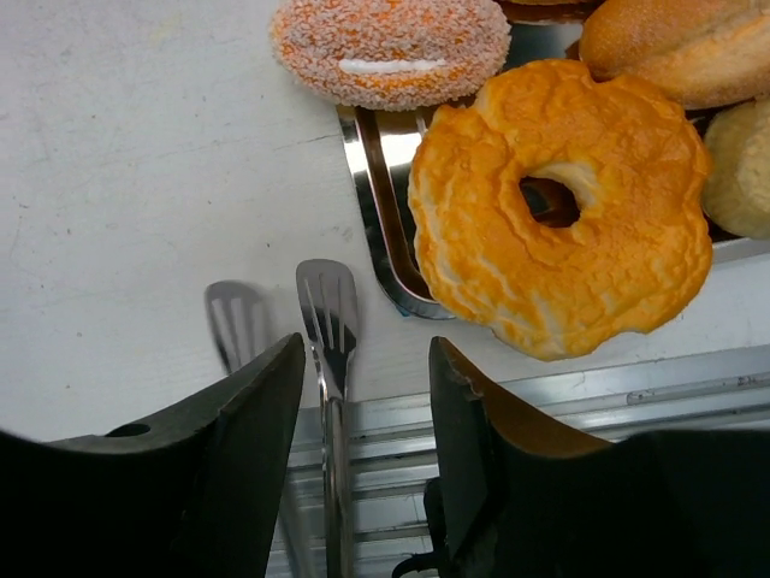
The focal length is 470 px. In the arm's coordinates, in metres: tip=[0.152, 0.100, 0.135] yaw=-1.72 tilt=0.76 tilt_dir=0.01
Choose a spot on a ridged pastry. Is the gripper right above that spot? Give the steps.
Ridged pastry: pixel (555, 292)
Where the gripper would land: (405, 295)
Error right in the picture ≈ 0.072 m
Error up in the picture ≈ 0.010 m
Picture right, in the arm's axes = (cos(yaw), sin(yaw)) = (cos(-1.72), sin(-1.72)) = (-0.149, -0.989)
Picture up, in the arm's axes = (-sin(yaw), cos(yaw)) = (0.989, -0.149)
Move = error right * picture right + error up * picture up = 0.072 * (-0.149, -0.989) + 0.010 * (0.989, -0.149) = (-0.001, -0.073) m
Target = tip + move = (0.152, 0.100) + (-0.001, -0.073) = (0.151, 0.027) m
Distance to move = sqrt((-0.001)^2 + (-0.073)^2) = 0.073 m
Lined up (within 0.02 m)? 0.073 >= 0.02, so no
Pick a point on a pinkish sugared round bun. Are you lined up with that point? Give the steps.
Pinkish sugared round bun: pixel (380, 54)
Where the gripper would land: (405, 295)
Error right in the picture ≈ -0.008 m
Error up in the picture ≈ 0.113 m
Picture right, in the arm's axes = (cos(yaw), sin(yaw)) = (cos(-1.72), sin(-1.72)) = (-0.149, -0.989)
Picture up, in the arm's axes = (-sin(yaw), cos(yaw)) = (0.989, -0.149)
Move = error right * picture right + error up * picture up = -0.008 * (-0.149, -0.989) + 0.113 * (0.989, -0.149) = (0.113, -0.009) m
Target = tip + move = (0.152, 0.100) + (0.113, -0.009) = (0.265, 0.091) m
Distance to move = sqrt(0.113^2 + (-0.009)^2) = 0.113 m
Lined up (within 0.02 m)? 0.113 >= 0.02, so no
